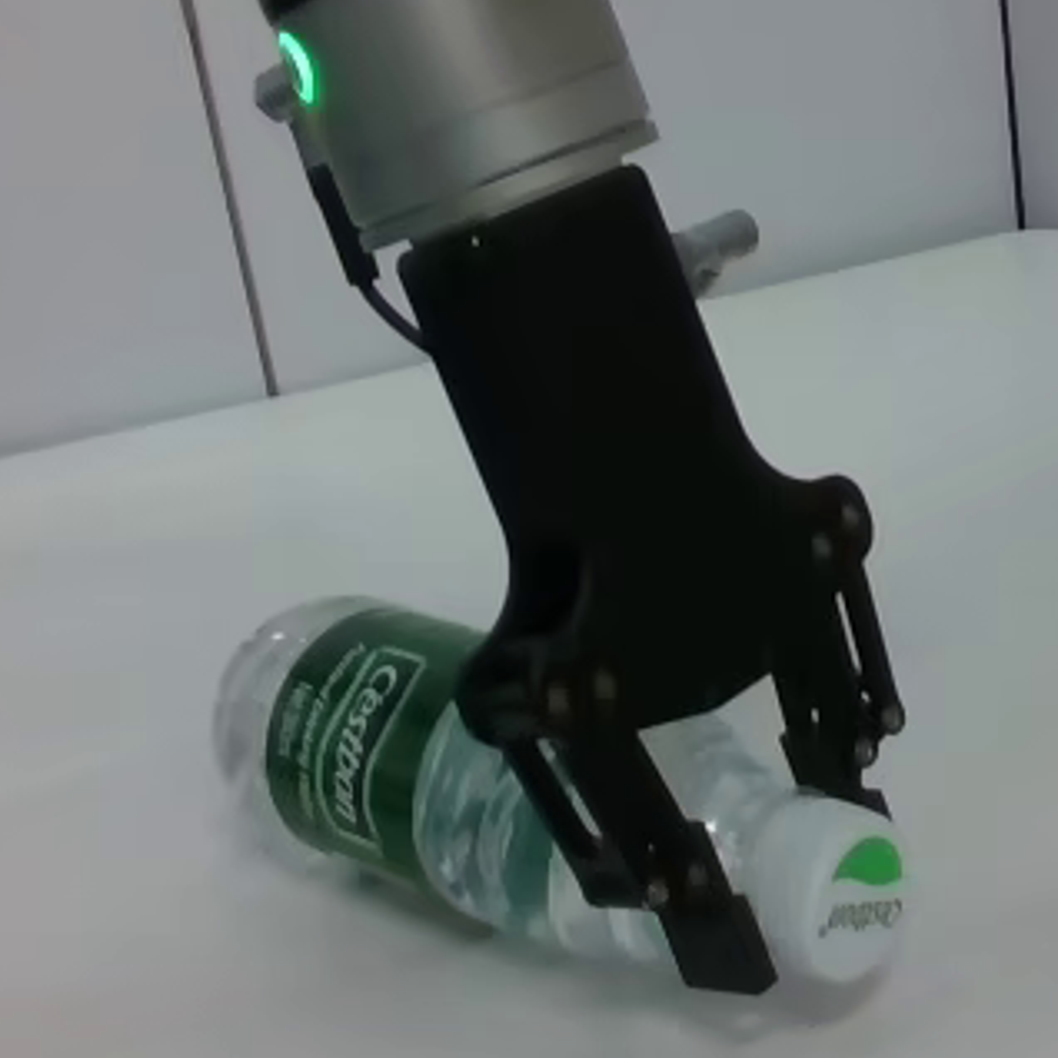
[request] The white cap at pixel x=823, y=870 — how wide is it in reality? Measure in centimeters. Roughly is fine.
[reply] About 3 cm
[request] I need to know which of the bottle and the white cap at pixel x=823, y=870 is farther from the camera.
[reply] The bottle
